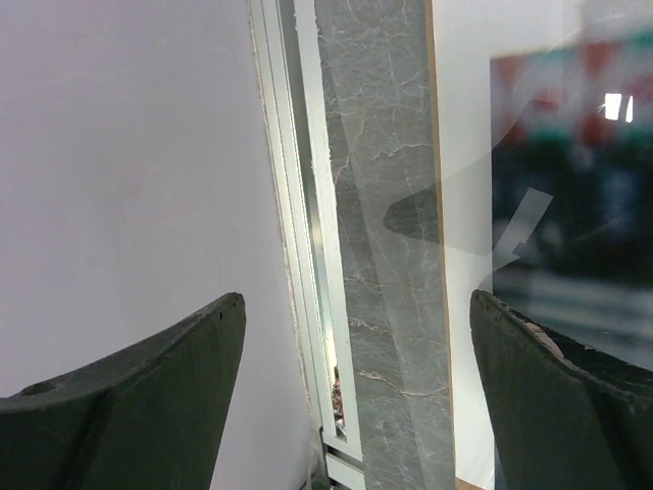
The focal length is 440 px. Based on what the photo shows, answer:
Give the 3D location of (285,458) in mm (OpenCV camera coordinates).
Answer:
(-29, 153, 317)

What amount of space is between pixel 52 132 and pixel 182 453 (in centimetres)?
14.1

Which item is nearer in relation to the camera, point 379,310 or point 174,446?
point 174,446

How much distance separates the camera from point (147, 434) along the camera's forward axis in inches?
3.26

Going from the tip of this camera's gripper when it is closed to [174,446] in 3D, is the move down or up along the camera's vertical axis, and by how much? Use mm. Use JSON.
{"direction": "down", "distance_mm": 23}

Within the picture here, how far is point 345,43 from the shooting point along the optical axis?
0.500 feet

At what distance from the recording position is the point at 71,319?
194 mm

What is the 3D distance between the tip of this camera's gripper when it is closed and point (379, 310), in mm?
39

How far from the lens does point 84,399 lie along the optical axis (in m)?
0.068

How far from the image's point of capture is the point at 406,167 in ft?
0.503

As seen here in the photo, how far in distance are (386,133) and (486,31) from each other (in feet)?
0.152

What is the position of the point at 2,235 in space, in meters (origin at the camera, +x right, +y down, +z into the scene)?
(-0.119, -0.004, 0.171)

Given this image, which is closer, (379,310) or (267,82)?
(379,310)

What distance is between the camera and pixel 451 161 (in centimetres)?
14.1

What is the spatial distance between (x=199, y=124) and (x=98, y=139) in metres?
0.050

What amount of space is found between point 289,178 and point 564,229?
143 millimetres

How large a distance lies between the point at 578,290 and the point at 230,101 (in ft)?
0.623

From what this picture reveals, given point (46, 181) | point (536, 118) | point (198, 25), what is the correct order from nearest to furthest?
point (536, 118), point (46, 181), point (198, 25)

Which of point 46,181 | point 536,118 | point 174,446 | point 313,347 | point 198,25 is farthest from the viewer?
point 313,347

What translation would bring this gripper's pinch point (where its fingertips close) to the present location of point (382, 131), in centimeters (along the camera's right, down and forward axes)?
(0.9, -5.9, 0.6)

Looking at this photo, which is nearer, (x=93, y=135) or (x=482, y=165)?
(x=482, y=165)

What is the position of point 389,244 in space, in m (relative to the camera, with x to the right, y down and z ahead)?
(0.025, 0.000, 0.170)

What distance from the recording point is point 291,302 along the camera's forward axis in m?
0.295

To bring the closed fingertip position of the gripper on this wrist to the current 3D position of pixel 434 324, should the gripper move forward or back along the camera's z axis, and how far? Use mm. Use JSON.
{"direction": "forward", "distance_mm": 20}

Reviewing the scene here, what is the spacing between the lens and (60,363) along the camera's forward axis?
19.4cm

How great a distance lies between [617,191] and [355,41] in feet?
0.312

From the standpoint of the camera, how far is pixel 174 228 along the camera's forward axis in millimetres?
224
